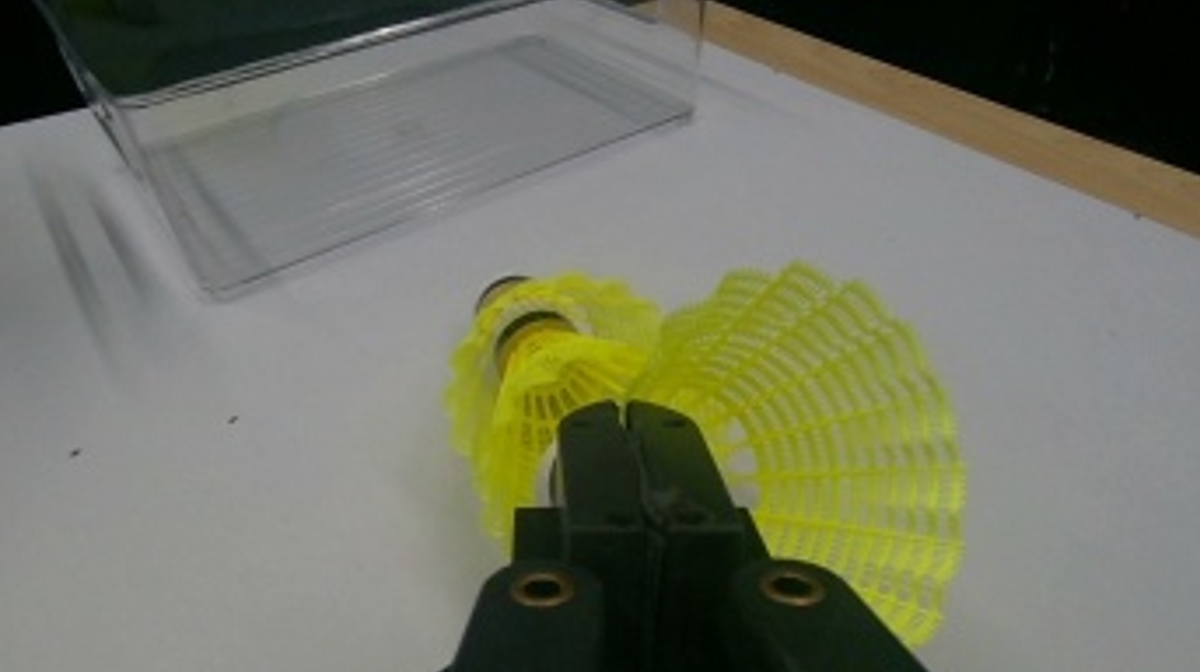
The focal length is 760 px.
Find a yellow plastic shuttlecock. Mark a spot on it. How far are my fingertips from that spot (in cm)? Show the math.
Where the fingertips would meet: at (618, 461), depth ≈ 11.2 cm
Yellow plastic shuttlecock: at (788, 365), depth ≈ 17.8 cm
Ahead = object depth − fingertip depth = 17.8 − 11.2 = 6.6 cm
Right of the fingertips ≈ 4.5 cm
Down from the fingertips ≈ -1.8 cm
Straight-line distance = √(ahead² + right² + down²) = √(6.6² + 4.5² + (-1.8)²) = 8.2 cm
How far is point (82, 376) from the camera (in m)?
0.263
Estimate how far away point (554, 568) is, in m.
0.078
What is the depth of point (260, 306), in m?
0.288
